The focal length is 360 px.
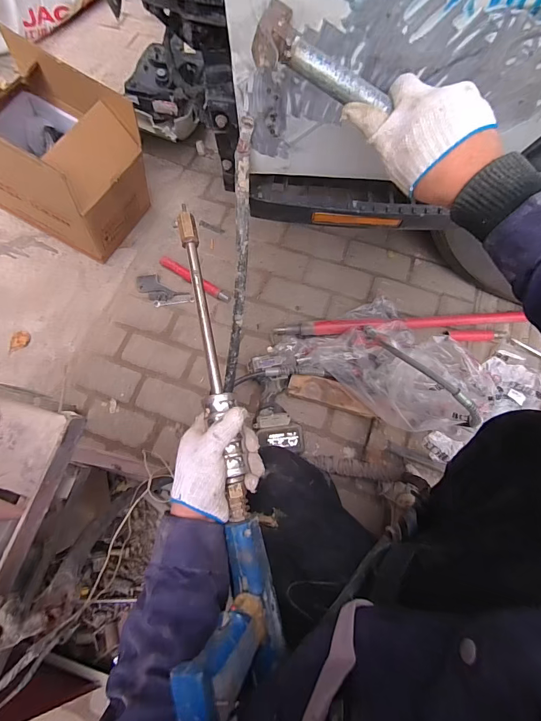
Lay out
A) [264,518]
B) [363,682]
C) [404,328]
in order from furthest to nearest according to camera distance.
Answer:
[404,328] > [264,518] > [363,682]

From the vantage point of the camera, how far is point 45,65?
83.6 cm

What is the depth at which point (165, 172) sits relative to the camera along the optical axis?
3.941 ft

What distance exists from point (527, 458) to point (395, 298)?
0.655m

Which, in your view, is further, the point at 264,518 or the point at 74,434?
the point at 264,518

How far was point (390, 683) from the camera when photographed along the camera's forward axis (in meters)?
0.260

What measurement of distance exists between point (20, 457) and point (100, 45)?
177.5cm

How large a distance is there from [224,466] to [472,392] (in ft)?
2.405

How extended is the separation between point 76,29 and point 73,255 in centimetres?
110.2

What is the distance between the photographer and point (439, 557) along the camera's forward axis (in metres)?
0.453

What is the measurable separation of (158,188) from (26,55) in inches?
16.69

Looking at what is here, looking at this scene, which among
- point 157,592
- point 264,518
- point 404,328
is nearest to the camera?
point 157,592

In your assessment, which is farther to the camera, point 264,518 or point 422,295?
point 422,295

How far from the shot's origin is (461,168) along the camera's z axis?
339mm

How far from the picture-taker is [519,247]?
0.319 metres

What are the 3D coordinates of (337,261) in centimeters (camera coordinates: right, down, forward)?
(20.2, -29.8, 107.9)

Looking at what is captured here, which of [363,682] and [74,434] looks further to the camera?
[74,434]

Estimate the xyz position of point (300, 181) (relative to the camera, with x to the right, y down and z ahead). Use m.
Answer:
(0.051, -0.300, 0.601)

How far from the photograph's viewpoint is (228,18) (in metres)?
0.372

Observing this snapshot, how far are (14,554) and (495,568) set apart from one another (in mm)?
492

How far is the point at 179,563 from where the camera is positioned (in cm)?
37.3

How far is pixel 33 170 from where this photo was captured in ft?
2.517

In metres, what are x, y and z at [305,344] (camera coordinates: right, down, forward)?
(0.094, -0.043, 0.977)
